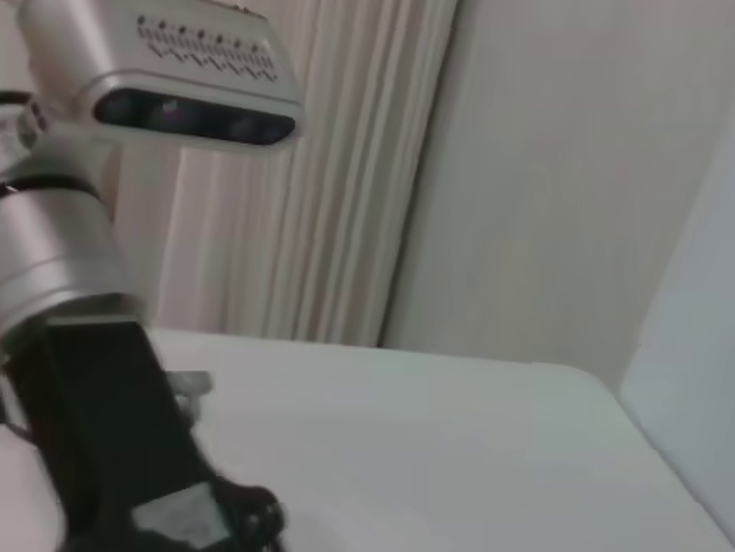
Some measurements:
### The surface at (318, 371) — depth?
74.4 cm

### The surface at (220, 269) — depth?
180.9 cm

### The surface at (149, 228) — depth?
187.5 cm

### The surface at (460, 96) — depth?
169.1 cm

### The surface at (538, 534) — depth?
61.7 cm

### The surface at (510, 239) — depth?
145.5 cm

